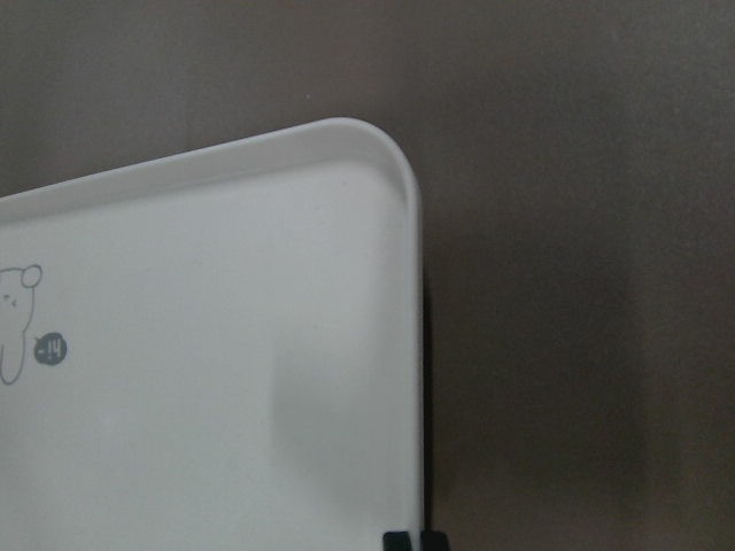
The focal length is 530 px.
**Depth check: is the spot at pixel (101, 54) in front of the spot at pixel (110, 269) from the camera's point of view?**
No.

**What's the camera's distance to the spot at pixel (639, 82)? Use centimetres. Round it.**
18 cm.

**What's the range from the camera to the spot at pixel (473, 134)? Use centimetres. Round it.**
21 cm.

**What's the depth to the spot at pixel (358, 57)? Use centimetres. Round it.**
24 cm.

**If you stretched a string from the spot at pixel (396, 198) straight to the spot at pixel (358, 57), how long would it be? Use centimetres. Round it.**
8 cm.

**Looking at this photo, what's the depth of the spot at pixel (396, 198)? Use centimetres. Round it.**
21 cm.

**What's the camera's distance to the spot at pixel (539, 395)? Use centimetres. Round it.**
18 cm.

**What is the Euclidean distance between the spot at pixel (473, 134) and the spot at pixel (539, 395)? Use centimetres. Round it.**
10 cm.

